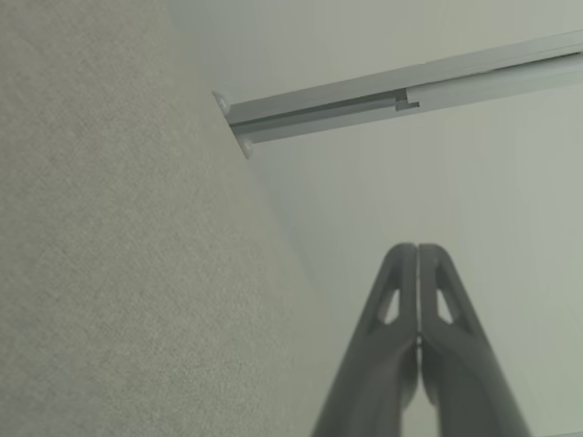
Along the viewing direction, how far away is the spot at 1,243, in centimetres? 20.0
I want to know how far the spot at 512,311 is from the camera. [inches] 35.2
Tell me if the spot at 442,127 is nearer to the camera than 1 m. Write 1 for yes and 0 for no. 1
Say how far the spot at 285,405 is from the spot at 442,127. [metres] 0.484
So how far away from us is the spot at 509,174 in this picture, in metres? 0.739
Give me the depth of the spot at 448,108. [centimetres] 70.0
